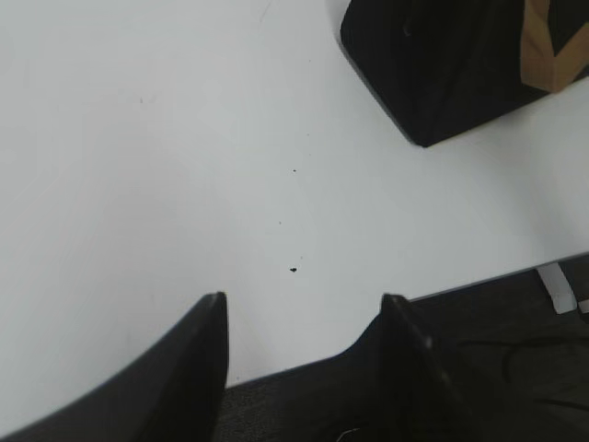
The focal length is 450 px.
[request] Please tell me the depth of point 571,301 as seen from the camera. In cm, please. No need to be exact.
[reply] Approx. 119 cm
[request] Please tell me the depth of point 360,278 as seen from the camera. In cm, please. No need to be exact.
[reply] Approx. 34 cm
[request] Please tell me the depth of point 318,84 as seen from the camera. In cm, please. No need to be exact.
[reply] Approx. 42 cm
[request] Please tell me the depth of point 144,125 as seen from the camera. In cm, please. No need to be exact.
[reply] Approx. 39 cm
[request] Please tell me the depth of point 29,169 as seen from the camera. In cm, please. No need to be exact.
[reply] Approx. 36 cm
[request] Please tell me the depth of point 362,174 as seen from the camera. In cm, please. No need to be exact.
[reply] Approx. 38 cm
